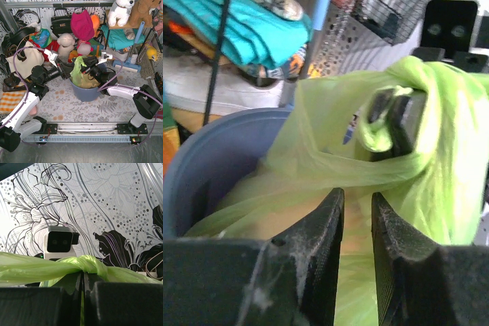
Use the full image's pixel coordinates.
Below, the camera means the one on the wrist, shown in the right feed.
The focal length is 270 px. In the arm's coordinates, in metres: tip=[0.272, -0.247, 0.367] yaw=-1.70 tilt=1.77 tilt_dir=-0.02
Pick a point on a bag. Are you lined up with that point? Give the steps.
Bag: at (448, 156)
Going straight down, the gripper lands at: (356, 194)
Offset right in the image ≈ 0.019 m
Offset up in the image ≈ -0.014 m (measured in the arm's xy plane; from this camera angle, the point appears above the landing spot)
Image right, in the arm's axes = (cos(yaw), sin(yaw)) = (cos(-1.70), sin(-1.70)) = (-0.129, -0.992)
Image up, in the arm's axes = (-sin(yaw), cos(yaw)) = (0.992, -0.129)
Move = offset right * image right + offset up * image up = 0.019 * (-0.129, -0.992) + (-0.014) * (0.992, -0.129) = (-0.016, -0.017) m
Target = tip + move = (0.272, -0.247) + (-0.016, -0.017) = (0.256, -0.264) m
Distance to move = sqrt((-0.016)^2 + (-0.017)^2) = 0.023 m
Lined up (within 0.02 m)? 0.023 >= 0.02, so no
